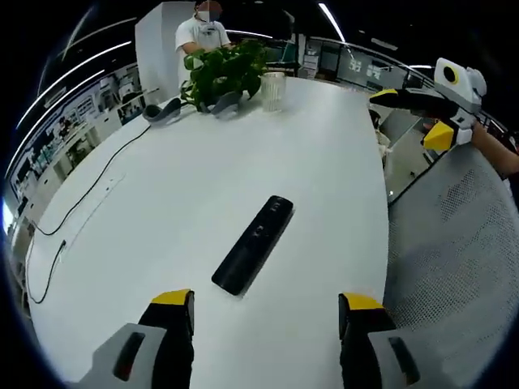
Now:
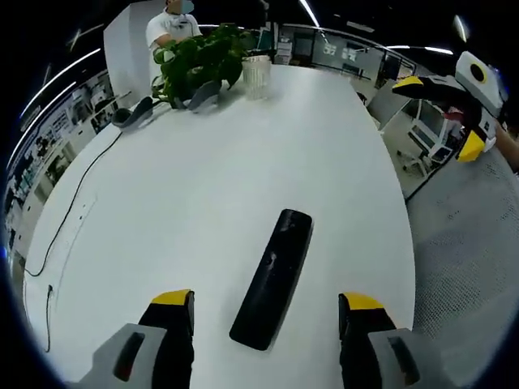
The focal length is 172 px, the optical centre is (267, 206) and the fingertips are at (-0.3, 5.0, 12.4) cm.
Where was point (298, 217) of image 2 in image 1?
[281, 202]
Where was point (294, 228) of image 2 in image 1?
[277, 209]
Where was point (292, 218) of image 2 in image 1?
[277, 202]
